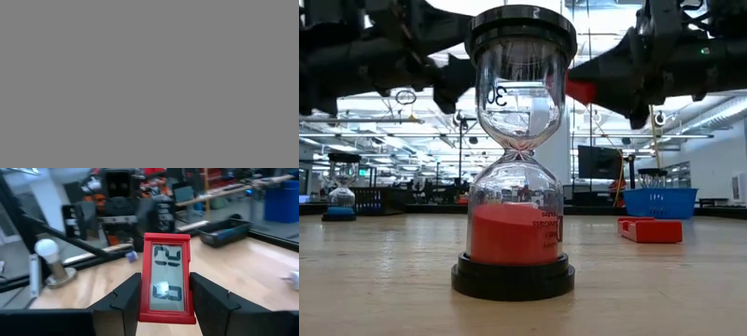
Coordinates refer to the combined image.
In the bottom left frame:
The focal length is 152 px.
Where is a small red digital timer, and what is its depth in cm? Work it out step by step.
Position in the image: (168, 277)
Edge pixels: (167, 323), (170, 233)
Size in pixels = √((170 − 167)² + (323 − 233)²) = 90 px
Physical size ≈ 6.0 cm
Distance = focal length × physical size ÷ size in pixels = 152 × 6.0 ÷ 90 = 10.1 cm
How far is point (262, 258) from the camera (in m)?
0.388
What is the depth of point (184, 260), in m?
0.107
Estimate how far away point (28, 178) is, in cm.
379.1
